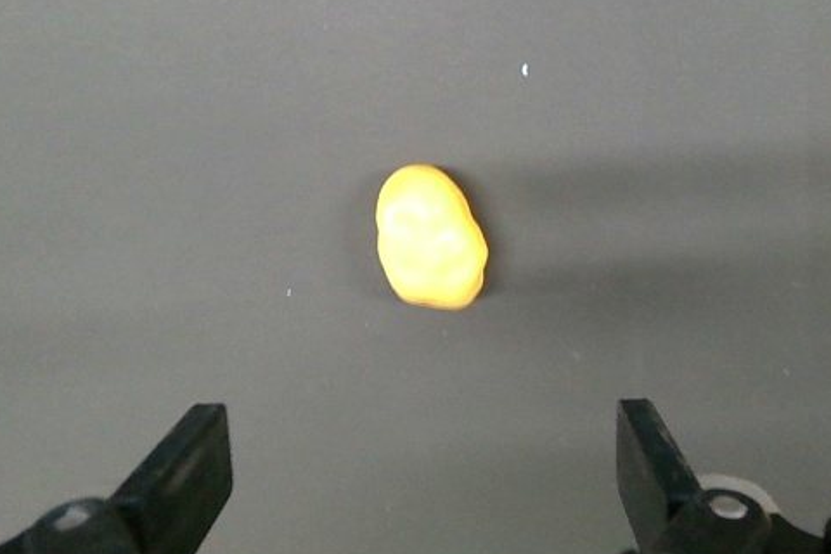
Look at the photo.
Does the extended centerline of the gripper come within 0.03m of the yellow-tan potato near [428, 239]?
yes
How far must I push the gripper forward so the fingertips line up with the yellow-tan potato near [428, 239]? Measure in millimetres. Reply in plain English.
In the pointing direction, the distance still to close between the jaws and the yellow-tan potato near [428, 239] is 243mm.
